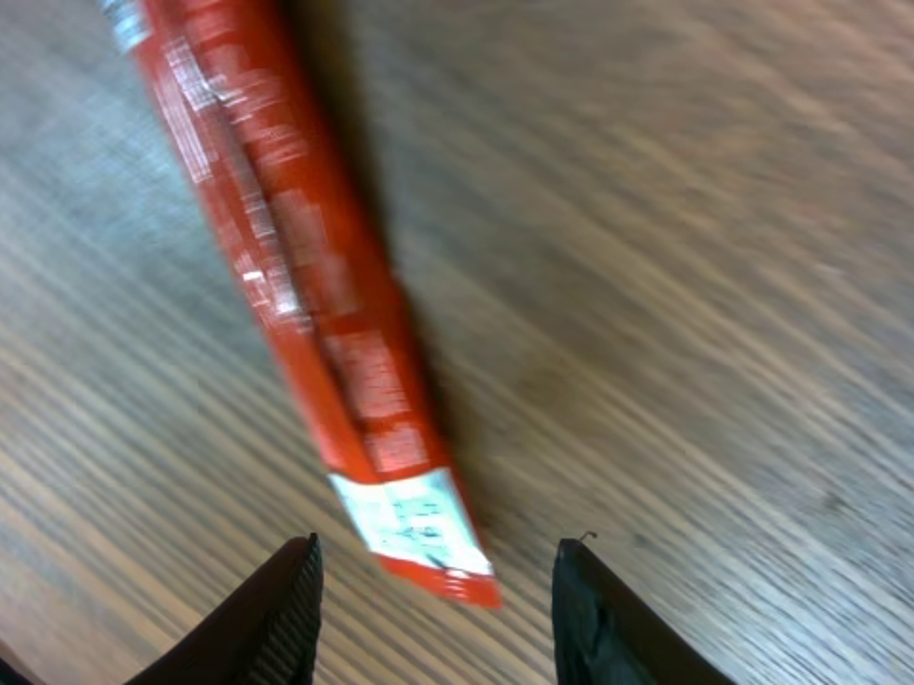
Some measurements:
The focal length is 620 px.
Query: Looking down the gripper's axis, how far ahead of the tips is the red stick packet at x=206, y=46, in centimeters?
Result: About 3.1 cm.
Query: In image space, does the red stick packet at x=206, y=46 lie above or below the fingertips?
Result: Above.
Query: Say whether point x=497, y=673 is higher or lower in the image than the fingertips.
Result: Lower.
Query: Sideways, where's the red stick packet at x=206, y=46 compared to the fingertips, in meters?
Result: Left 0.035 m.
